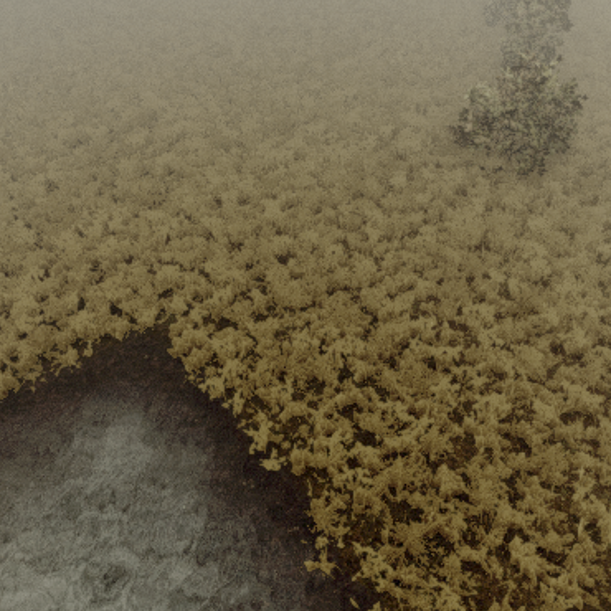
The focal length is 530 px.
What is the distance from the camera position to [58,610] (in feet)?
26.0

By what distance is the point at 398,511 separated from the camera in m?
8.52

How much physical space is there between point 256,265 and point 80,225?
5038mm

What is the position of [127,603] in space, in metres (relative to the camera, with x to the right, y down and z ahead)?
(-2.54, 4.19, 7.93)

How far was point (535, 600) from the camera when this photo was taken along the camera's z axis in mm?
7621

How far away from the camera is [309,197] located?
13983mm

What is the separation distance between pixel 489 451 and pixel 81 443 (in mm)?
7086

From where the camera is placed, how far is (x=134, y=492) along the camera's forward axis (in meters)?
9.02

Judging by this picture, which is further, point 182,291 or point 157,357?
point 182,291

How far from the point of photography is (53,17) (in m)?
28.4

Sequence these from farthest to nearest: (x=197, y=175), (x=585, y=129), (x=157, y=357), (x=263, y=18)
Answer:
(x=263, y=18) > (x=585, y=129) > (x=197, y=175) > (x=157, y=357)

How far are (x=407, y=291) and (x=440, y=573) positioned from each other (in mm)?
5741

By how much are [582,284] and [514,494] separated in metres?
4.81

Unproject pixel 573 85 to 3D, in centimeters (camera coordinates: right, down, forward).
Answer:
(669, -555, 1289)

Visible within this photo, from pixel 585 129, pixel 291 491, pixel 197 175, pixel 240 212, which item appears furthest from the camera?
pixel 585 129

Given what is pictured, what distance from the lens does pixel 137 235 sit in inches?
538

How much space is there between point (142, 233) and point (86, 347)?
3437 mm

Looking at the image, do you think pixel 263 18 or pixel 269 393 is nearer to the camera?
pixel 269 393

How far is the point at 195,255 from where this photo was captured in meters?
12.9

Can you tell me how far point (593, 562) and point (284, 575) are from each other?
14.3 feet

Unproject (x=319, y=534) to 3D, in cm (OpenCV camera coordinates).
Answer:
(20, 339, 835)

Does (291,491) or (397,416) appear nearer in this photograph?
(291,491)

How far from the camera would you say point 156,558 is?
8.30 m
